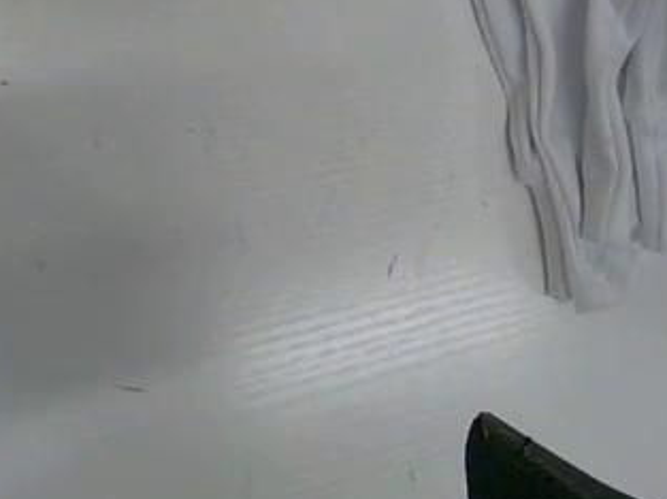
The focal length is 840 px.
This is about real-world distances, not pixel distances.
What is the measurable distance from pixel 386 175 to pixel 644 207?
0.129 meters

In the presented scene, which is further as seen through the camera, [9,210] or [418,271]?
[418,271]

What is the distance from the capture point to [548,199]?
37.4cm

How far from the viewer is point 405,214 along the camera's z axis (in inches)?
13.28

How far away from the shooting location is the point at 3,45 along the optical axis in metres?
0.247

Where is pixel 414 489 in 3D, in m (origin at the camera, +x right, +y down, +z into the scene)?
(0.036, 0.109, 0.376)

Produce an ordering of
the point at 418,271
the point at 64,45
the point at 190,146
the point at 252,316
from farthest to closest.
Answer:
the point at 418,271
the point at 252,316
the point at 190,146
the point at 64,45

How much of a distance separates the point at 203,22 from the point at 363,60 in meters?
0.063

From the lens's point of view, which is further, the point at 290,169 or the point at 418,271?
the point at 418,271

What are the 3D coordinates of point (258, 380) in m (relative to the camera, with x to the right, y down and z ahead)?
(-0.029, 0.051, 0.320)

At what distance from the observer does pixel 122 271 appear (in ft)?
0.925

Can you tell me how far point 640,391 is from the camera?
1.440 feet

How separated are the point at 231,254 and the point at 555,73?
0.511 feet

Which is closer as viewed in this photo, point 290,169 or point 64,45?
point 64,45

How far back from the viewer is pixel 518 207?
36.7 cm

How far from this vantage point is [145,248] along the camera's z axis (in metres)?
0.285

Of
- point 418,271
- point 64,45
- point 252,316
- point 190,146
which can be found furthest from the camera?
point 418,271

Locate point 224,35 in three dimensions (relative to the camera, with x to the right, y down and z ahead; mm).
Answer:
(-37, -70, 283)

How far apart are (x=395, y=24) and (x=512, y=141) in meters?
0.075

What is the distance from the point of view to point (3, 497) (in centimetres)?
27.7

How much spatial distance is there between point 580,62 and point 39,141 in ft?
0.730

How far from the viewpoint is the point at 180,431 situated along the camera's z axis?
0.308 meters

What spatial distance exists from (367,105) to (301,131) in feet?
0.093
